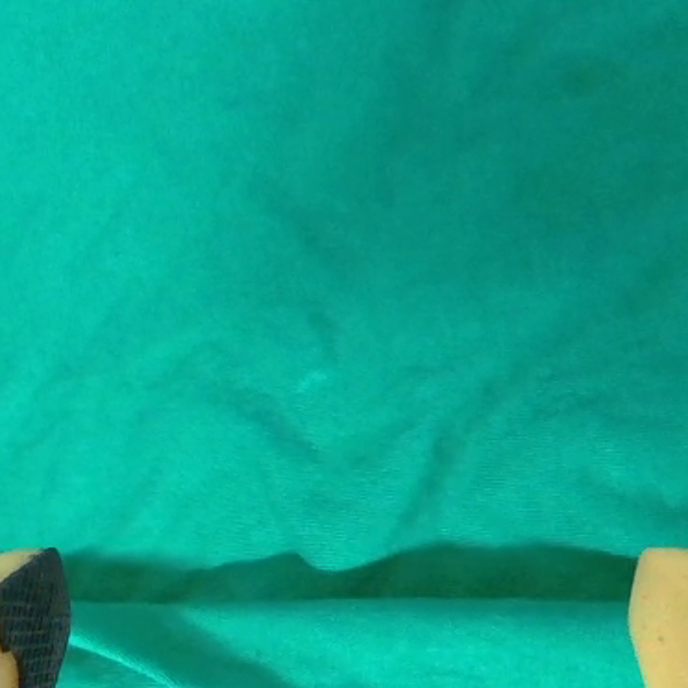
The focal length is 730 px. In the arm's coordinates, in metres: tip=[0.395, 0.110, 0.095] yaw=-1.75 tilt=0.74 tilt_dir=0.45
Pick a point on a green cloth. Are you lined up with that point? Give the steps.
Green cloth: pixel (344, 322)
Going straight down, the gripper lands at: (519, 507)
Error right in the picture ≈ -0.045 m
Error up in the picture ≈ 0.045 m
Picture right, in the arm's axes = (cos(yaw), sin(yaw)) = (cos(-1.75), sin(-1.75)) = (-0.178, -0.984)
Picture up, in the arm's axes = (-sin(yaw), cos(yaw)) = (0.984, -0.178)
Move = error right · picture right + error up · picture up = -0.045 · (-0.178, -0.984) + 0.045 · (0.984, -0.178) = (0.052, 0.036) m
New position = tip + move = (0.395, 0.110) + (0.052, 0.036) = (0.447, 0.146) m
Length of the move = √(0.052² + 0.036²) = 0.063 m
Lined up (within 0.02 m)? 0.063 ≥ 0.02, so no
